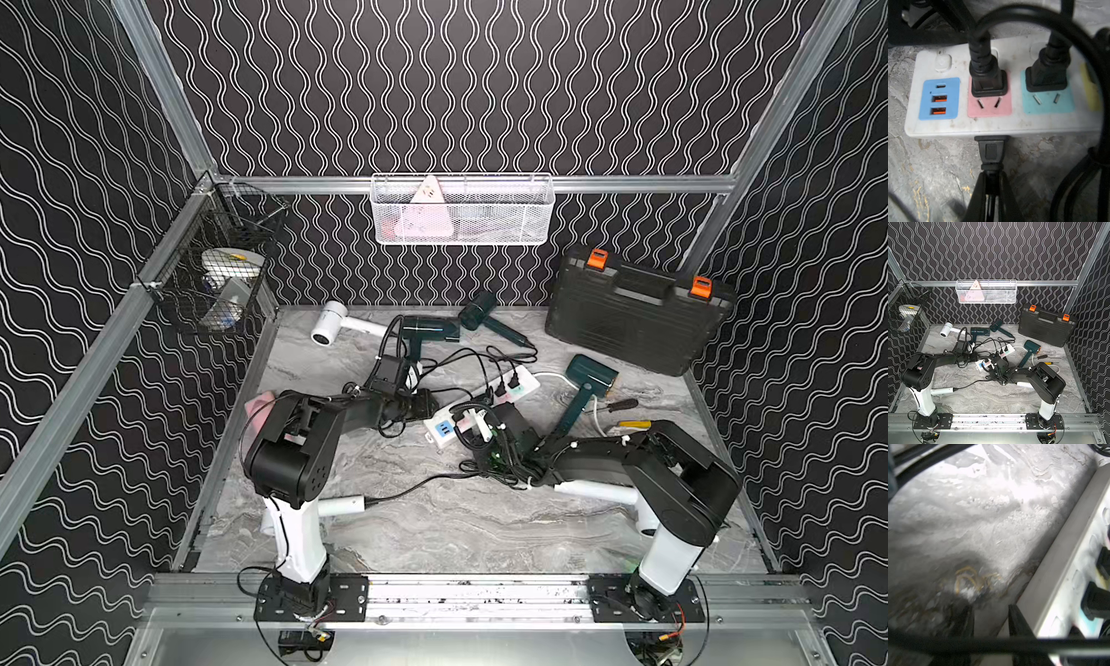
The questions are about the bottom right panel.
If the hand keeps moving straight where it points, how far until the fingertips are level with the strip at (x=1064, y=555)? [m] The gripper's remaining advance to be level with the strip at (x=1064, y=555) is 0.039 metres.
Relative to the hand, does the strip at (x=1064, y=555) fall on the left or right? The strip at (x=1064, y=555) lies to the gripper's right.
